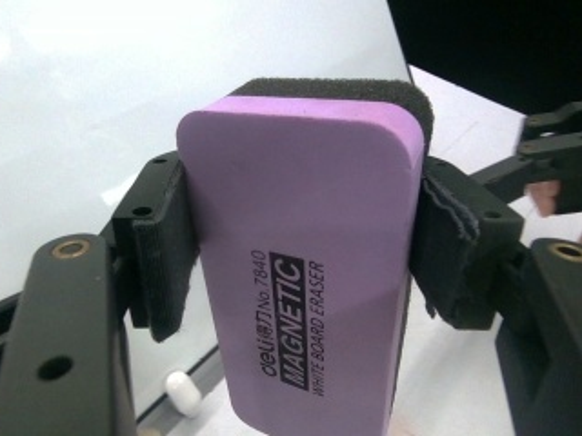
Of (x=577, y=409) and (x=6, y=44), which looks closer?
(x=577, y=409)

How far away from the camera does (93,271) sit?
0.224 feet

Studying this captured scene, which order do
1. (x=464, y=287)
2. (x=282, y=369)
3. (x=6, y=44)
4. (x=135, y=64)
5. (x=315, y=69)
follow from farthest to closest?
(x=315, y=69), (x=135, y=64), (x=6, y=44), (x=282, y=369), (x=464, y=287)

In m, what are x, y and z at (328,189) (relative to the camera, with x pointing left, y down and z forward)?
(-0.007, -0.006, 0.081)

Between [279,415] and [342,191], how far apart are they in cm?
8.3

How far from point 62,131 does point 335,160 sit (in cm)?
13.8

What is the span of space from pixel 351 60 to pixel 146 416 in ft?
0.848

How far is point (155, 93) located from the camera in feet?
0.625

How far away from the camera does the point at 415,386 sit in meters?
0.240

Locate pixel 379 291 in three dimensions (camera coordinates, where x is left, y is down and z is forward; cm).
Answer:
(-1.9, 1.6, 8.8)

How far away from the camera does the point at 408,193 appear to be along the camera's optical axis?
76 mm

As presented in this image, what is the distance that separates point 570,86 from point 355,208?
0.751 metres

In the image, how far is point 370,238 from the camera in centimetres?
8.2

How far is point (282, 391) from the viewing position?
11.7cm

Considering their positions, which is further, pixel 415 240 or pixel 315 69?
pixel 315 69

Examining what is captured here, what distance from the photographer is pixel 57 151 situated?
0.162 m

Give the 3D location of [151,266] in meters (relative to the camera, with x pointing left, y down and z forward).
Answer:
(0.028, 0.010, 0.077)

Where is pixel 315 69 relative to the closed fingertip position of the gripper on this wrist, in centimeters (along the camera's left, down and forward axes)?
(-1.7, -9.4, 15.5)

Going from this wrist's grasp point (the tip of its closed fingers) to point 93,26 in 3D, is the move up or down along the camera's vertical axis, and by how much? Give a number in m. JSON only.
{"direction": "up", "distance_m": 0.082}

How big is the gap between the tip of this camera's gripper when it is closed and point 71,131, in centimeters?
11.5

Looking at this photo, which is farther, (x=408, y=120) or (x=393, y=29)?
(x=393, y=29)

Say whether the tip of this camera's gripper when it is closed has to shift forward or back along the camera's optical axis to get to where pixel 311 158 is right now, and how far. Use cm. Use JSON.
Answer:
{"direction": "back", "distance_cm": 2.8}

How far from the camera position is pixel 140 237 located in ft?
0.243

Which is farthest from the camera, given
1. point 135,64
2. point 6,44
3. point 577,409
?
point 135,64

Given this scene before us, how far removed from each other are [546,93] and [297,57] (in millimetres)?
612

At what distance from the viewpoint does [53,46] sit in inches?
6.35

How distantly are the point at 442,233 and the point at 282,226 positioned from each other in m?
0.034
